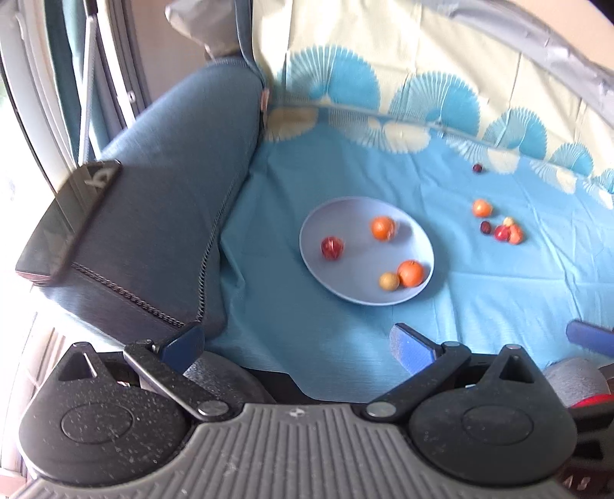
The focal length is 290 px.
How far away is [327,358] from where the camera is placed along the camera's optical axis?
0.317 m

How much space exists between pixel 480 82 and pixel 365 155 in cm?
41.7

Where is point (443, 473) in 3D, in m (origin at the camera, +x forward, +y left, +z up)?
(0.038, -0.028, -0.042)

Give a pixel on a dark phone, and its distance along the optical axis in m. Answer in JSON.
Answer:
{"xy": [65, 219], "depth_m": 0.210}

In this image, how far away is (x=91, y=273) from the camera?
0.198 meters

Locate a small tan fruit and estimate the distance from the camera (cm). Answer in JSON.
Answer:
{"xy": [388, 281], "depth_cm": 36.2}

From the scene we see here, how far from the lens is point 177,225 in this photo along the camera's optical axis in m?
0.290

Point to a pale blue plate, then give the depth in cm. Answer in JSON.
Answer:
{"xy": [361, 265], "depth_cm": 39.8}

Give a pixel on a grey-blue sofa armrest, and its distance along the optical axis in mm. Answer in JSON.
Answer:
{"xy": [173, 184], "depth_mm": 299}

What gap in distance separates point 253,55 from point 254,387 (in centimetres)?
69.9

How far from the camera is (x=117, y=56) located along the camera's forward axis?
48.7 centimetres

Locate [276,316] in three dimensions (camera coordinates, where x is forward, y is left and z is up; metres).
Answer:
(0.343, 0.028, -0.074)

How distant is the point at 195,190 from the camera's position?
33.4 centimetres

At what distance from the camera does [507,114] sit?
57.5cm

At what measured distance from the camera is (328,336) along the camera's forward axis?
1.091 feet

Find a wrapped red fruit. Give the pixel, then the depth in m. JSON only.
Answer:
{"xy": [332, 248], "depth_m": 0.389}

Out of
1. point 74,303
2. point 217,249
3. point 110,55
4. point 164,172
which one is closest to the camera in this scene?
point 74,303

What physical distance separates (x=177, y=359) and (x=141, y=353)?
0.077 ft

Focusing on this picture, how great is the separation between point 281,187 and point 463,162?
1.506ft

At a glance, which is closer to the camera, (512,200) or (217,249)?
(217,249)

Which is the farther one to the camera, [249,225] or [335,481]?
[249,225]

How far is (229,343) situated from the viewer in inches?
11.57
